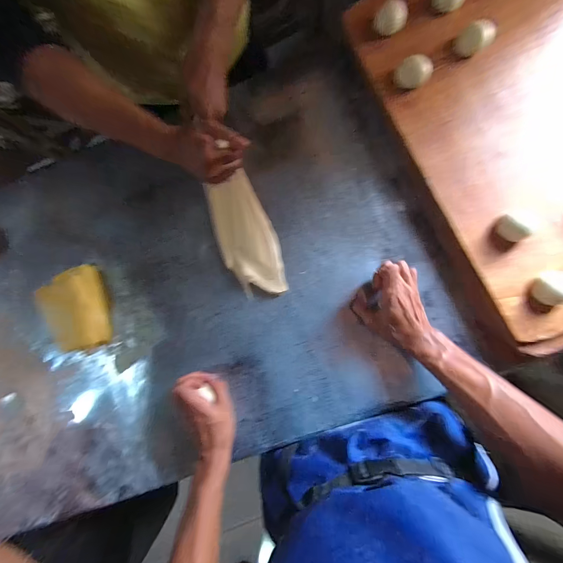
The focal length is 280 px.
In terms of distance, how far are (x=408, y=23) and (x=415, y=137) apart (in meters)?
0.203

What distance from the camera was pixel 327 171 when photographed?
48.9cm

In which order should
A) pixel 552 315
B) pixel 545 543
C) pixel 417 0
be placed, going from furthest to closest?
pixel 417 0, pixel 552 315, pixel 545 543

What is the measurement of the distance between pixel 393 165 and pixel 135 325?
52.4 centimetres

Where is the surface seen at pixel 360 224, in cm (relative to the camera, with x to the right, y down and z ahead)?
(13.2, -9.5, 46.3)

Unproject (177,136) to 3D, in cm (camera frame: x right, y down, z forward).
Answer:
(-17.1, -24.1, 45.9)

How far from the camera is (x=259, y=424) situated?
45.4 cm

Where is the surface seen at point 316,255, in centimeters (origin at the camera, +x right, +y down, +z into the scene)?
(6.0, -4.4, 47.3)

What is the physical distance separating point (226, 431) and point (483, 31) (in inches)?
28.15

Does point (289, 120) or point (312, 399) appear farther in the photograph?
point (289, 120)

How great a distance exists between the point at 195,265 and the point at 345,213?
275 millimetres

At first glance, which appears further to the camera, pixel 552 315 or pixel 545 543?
pixel 552 315

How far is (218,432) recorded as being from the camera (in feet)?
1.340

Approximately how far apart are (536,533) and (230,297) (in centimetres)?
42.7

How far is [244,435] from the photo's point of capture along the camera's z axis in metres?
0.454

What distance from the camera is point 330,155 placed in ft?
1.627

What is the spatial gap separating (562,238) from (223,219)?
0.517m

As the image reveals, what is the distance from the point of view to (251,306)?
0.474 m

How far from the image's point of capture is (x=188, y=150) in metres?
0.468

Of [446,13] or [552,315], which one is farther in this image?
[446,13]

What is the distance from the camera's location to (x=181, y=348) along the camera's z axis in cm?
48.7

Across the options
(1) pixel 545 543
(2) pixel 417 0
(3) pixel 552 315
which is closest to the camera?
(1) pixel 545 543

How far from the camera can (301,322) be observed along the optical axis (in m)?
0.466
